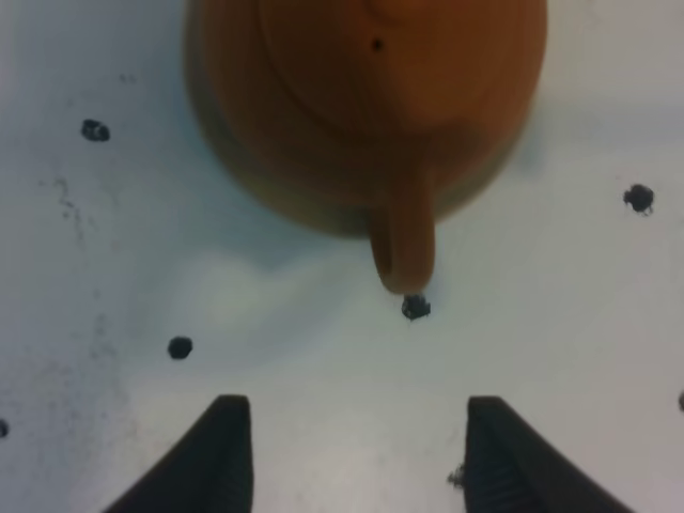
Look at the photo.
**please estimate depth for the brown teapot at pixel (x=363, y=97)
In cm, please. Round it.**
14 cm

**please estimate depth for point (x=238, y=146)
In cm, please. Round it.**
18 cm

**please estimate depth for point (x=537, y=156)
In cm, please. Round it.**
21 cm

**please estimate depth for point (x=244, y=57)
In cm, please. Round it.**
15 cm

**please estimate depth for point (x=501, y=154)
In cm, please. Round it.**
21 cm

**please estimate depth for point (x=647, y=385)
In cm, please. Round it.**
22 cm

